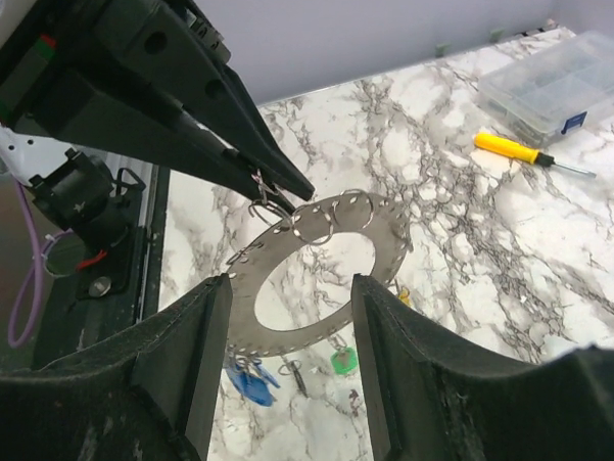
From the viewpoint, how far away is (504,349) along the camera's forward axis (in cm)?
37.7

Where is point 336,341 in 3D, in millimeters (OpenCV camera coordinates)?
(31, 115, 412)

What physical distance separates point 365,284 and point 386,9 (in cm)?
68.7

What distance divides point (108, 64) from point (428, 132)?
52.2 centimetres

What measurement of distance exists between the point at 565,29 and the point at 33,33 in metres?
0.823

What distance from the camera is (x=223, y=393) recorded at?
405 millimetres

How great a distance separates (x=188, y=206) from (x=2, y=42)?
1.581 feet

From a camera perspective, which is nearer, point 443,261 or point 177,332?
point 177,332

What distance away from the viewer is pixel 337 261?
47.7 cm

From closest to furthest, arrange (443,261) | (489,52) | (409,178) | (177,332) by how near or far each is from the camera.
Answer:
(177,332) < (443,261) < (409,178) < (489,52)

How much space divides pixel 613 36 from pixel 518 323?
0.518 metres

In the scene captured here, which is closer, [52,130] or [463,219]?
[52,130]

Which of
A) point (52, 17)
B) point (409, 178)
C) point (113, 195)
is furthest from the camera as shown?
point (113, 195)

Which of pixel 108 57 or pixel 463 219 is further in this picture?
pixel 463 219

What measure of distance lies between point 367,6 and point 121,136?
2.144 ft

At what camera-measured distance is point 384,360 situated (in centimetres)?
9.1

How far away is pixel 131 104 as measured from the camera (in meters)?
0.133

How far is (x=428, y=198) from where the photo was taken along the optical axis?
50.8cm

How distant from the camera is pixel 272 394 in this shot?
0.394 metres

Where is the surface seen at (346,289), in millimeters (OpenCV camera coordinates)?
(45, 67, 451)

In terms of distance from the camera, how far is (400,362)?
75mm

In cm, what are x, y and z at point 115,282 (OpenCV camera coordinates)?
(-24.8, 6.8, 51.5)

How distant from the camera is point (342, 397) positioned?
0.380 meters
